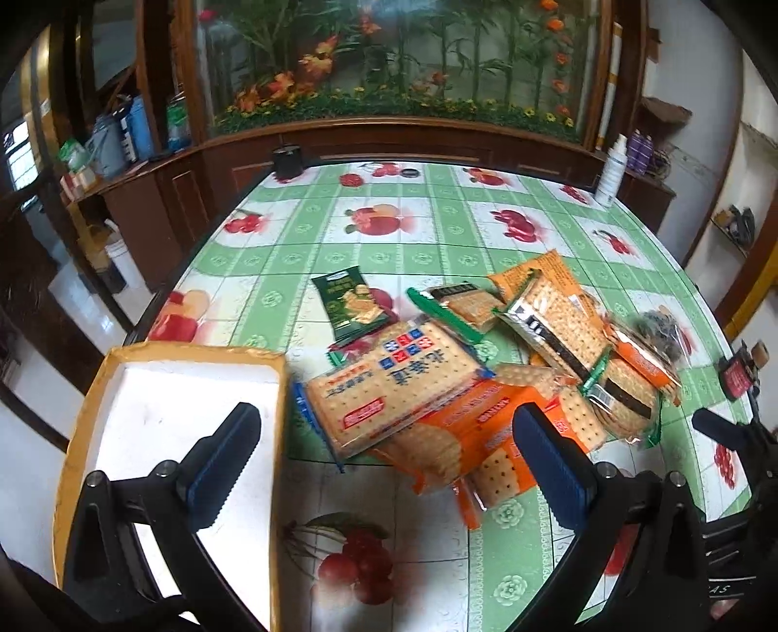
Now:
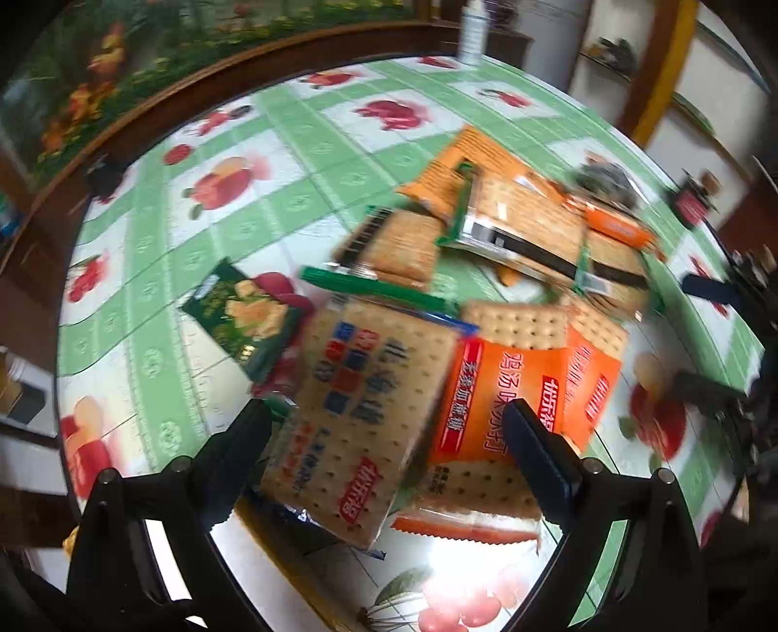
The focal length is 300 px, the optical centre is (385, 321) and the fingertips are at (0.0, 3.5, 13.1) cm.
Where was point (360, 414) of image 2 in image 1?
[395, 375]
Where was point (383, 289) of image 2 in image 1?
[449, 317]
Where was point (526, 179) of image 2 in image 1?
[577, 298]
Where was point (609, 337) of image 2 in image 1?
[588, 429]
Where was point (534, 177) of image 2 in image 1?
[584, 299]
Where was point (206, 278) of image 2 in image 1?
[339, 272]
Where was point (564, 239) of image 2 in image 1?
[585, 347]
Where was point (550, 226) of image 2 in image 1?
[577, 333]
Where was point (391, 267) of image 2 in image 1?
[459, 309]
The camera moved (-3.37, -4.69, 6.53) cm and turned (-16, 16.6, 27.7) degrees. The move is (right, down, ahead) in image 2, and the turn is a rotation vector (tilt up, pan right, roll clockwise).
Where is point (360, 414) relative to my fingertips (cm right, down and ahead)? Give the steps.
Same point in image 1: (395, 375)
Lens distortion: small
Without the rotation = (395, 375) rotated by (16, -16.6, -27.7) degrees = (314, 304)
Shift in y = 304 - 414 = -110 px
Pixels from centre = 304 - 321 = -17 px
Depth = (focal length * move down - pixels from centre * move ahead) / shift = (300 * (-4.69) - (-17) * 6.53) / (-110) = (-1407 - (-111.01)) / (-110) = -1295.99 / (-110) = 11.8 cm
Right of the camera ~ -1.1 cm
Down from the camera ~ 3.8 cm
From the fingertips = (right, down, depth) - fingertips = (-1.1, 3.8, 11.8) - (0.0, 3.5, 13.1) = (-1.1, 0.3, -1.3) cm
Between the fingers? yes
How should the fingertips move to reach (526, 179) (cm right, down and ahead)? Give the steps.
Same point in image 1: (577, 298)
Lens distortion: too large to triangulate
Depth ~ 16.4 cm
Right of the camera ~ 9.2 cm
Down from the camera ~ -9.3 cm
From the fingertips = (right, down, depth) - fingertips = (9.2, -9.3, 16.4) - (0.0, 3.5, 13.1) = (9.2, -12.8, 3.3) cm
Between the fingers? no
